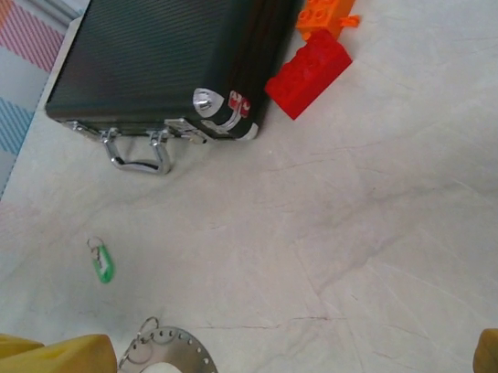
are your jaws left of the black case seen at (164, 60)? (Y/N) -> N
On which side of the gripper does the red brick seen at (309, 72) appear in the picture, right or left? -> right
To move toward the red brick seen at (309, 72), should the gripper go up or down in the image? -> up
